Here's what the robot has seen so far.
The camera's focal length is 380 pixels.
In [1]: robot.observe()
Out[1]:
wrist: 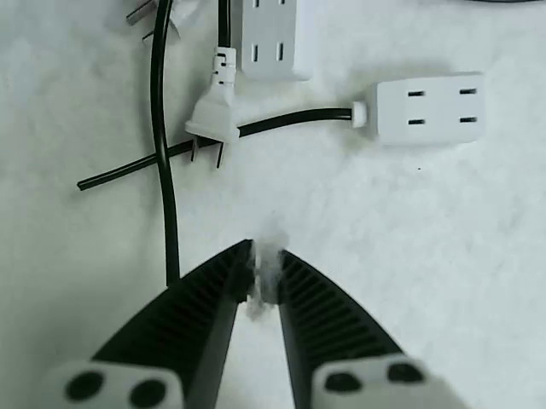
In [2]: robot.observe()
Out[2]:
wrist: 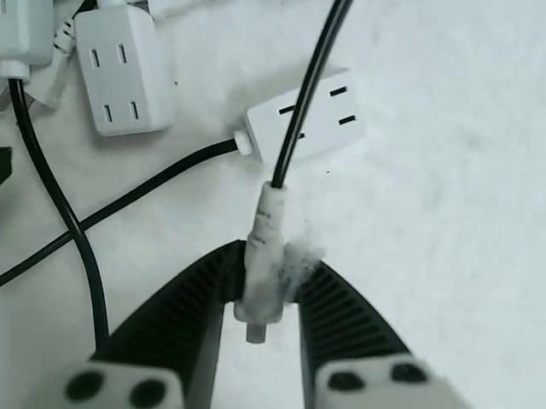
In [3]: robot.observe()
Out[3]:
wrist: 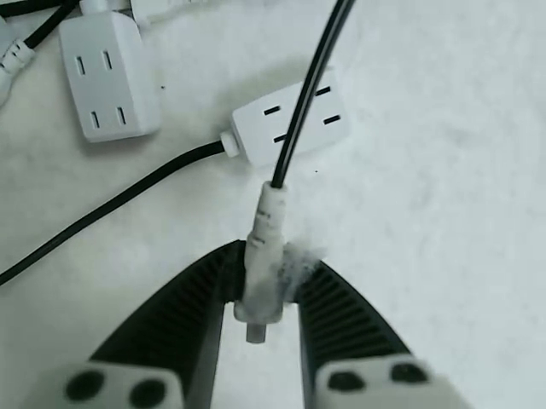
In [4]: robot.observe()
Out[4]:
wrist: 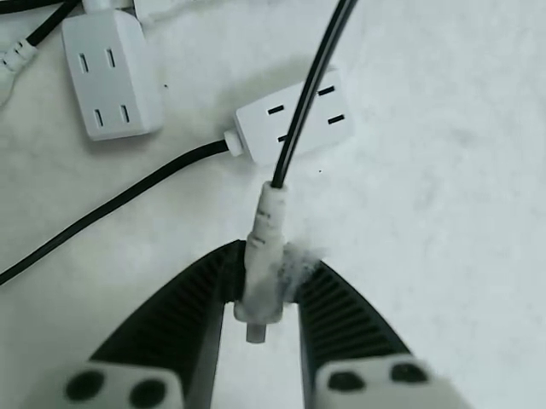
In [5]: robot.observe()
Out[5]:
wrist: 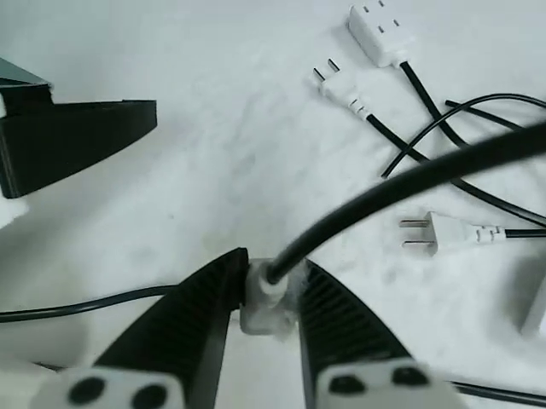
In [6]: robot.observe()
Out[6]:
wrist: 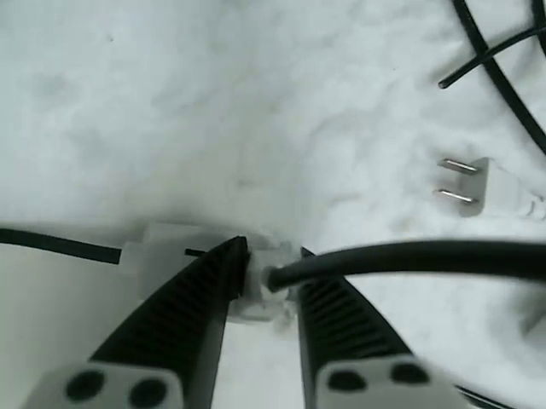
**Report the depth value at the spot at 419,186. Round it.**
The spot at 419,186 sits about 14 cm away.

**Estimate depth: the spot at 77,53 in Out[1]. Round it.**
I'd say 18 cm.

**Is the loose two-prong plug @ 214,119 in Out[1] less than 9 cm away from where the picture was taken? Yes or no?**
No.

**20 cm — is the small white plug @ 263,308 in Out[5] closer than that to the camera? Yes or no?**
Yes.

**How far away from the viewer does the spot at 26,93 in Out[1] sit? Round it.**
Looks like 18 cm.

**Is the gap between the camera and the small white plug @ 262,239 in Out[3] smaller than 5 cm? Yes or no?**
No.

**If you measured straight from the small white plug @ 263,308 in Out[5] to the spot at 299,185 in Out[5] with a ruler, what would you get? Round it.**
~12 cm

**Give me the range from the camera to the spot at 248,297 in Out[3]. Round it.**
Close to 12 cm.

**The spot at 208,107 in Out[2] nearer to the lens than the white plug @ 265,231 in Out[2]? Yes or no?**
No.

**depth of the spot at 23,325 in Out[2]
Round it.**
Maybe 20 cm.

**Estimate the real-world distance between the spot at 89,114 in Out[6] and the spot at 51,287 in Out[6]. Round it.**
Around 6 cm.

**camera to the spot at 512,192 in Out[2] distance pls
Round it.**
It's roughly 18 cm from the lens.

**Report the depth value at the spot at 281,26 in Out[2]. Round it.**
Depth: 17 cm.

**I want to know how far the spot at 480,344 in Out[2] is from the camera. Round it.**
Close to 19 cm.

